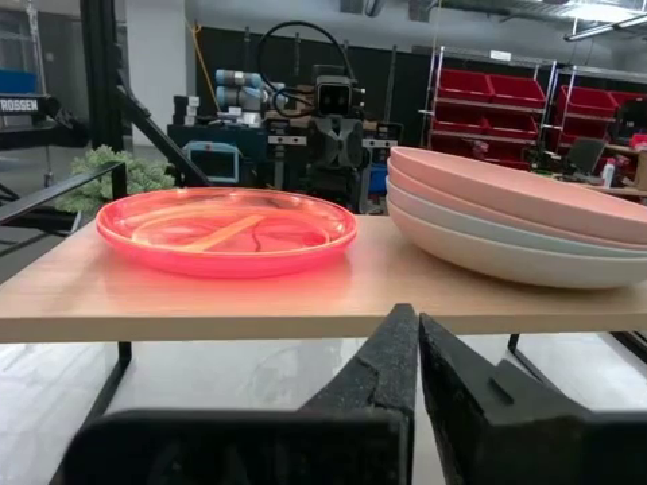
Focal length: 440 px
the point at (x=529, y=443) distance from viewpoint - 4 centimetres
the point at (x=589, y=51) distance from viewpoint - 310 centimetres
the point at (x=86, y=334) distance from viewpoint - 20 centimetres
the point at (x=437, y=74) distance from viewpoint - 274 centimetres
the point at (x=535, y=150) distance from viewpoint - 278 centimetres
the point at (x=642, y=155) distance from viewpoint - 289 centimetres
